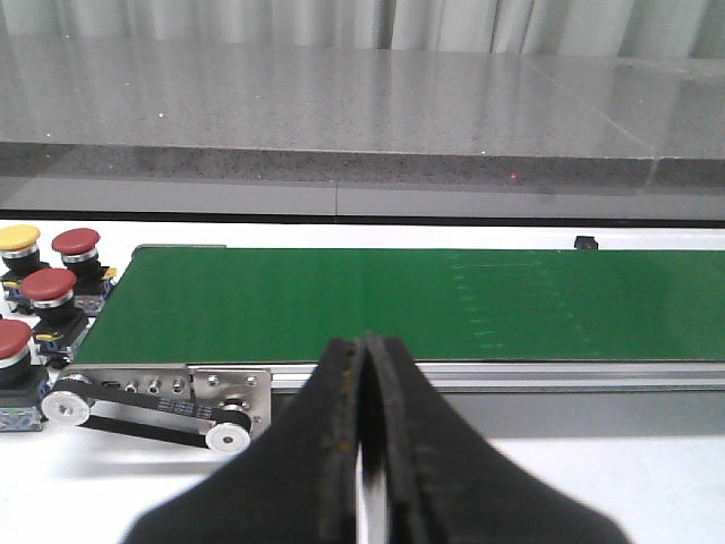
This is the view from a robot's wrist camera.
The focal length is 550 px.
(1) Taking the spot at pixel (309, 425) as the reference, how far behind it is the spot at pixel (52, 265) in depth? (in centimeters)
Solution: roughly 49.0 centimetres
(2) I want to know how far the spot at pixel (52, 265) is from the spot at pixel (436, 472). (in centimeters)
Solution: roughly 59.8 centimetres
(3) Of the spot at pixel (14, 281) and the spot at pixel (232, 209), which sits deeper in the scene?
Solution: the spot at pixel (232, 209)
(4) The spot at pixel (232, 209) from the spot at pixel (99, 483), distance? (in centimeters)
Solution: roughly 37.1 centimetres
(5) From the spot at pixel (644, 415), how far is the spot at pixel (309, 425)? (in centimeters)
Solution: roughly 42.8 centimetres
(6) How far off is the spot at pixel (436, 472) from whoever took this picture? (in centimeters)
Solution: roughly 6.9 centimetres
